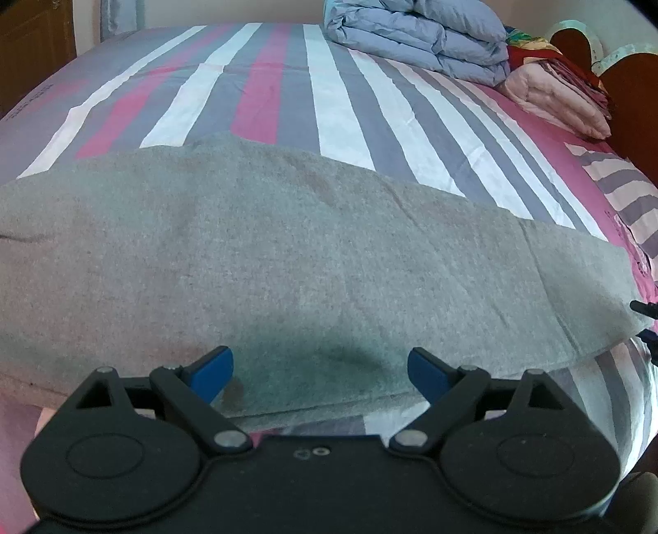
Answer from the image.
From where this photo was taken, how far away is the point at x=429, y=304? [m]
0.196 metres
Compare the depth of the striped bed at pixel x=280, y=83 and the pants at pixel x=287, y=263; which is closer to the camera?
the pants
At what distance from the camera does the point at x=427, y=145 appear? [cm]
34.2 centimetres
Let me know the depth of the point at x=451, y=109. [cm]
43.8 centimetres
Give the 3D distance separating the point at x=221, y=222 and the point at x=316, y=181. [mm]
87 millimetres
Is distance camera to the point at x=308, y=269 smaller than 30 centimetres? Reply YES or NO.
YES
